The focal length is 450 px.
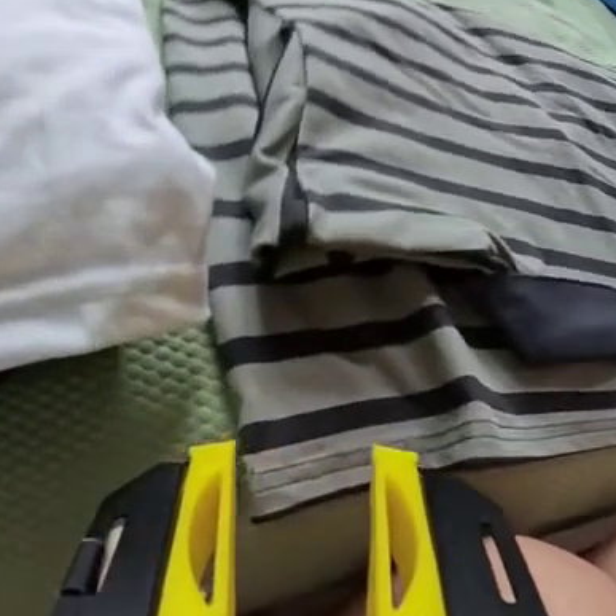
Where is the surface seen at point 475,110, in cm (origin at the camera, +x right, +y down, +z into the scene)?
(11.9, -15.3, 31.9)

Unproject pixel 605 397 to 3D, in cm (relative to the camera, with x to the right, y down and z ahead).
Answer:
(19.8, 4.4, 25.7)

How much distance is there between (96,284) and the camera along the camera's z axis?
143 mm

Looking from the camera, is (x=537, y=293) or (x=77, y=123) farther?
(x=537, y=293)

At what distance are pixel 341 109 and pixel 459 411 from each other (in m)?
0.177

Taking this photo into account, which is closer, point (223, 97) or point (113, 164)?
point (113, 164)

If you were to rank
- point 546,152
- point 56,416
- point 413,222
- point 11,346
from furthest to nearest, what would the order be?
point 546,152, point 413,222, point 56,416, point 11,346

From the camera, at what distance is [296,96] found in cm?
24.1

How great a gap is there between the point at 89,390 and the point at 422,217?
177 millimetres

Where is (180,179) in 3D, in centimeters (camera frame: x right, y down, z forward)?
(-4.7, -5.1, 17.0)

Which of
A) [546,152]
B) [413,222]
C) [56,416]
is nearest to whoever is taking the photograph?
[56,416]

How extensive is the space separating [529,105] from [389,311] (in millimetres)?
262

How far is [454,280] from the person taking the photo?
0.784 ft

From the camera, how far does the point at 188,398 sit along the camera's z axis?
192mm

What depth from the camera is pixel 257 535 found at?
0.172 meters

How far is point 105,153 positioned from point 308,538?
0.584 feet

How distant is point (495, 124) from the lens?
12.54 inches

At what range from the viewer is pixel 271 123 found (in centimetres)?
23.2

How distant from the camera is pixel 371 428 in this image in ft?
0.637

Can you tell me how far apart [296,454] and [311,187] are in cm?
12.6

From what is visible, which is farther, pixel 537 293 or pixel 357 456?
pixel 537 293

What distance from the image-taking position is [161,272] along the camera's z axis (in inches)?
6.41

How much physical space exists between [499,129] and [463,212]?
0.110m
